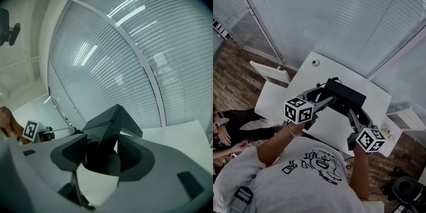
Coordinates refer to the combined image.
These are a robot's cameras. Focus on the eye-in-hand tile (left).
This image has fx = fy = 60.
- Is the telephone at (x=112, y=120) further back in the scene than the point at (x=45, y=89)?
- No.
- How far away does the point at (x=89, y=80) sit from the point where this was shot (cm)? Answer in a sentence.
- The point at (x=89, y=80) sits 57.3 cm from the camera.
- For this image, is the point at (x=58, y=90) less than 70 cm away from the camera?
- No.
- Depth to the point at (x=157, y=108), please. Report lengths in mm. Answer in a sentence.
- Measured from the camera, the point at (x=157, y=108) is 381 mm away.
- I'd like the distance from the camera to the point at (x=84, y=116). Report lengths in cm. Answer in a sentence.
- The distance between the lens and the point at (x=84, y=116) is 99.5 cm.
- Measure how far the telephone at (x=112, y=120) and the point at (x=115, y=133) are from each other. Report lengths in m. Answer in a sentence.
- Between the telephone at (x=112, y=120) and the point at (x=115, y=133), the distance is 0.020 m.
